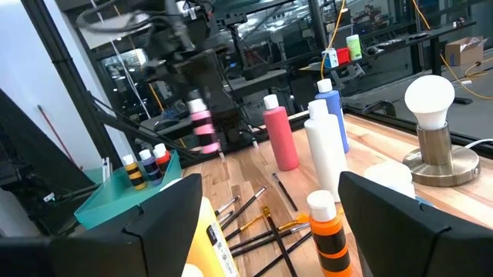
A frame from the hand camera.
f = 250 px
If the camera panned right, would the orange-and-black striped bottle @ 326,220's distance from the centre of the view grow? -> no
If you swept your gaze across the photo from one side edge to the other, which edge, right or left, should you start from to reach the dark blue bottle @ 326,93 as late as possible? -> left
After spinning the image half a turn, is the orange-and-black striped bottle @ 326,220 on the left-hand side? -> yes
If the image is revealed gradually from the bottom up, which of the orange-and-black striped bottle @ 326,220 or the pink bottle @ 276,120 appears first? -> the orange-and-black striped bottle
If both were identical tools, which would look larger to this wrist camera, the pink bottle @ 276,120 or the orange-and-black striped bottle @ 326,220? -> the orange-and-black striped bottle
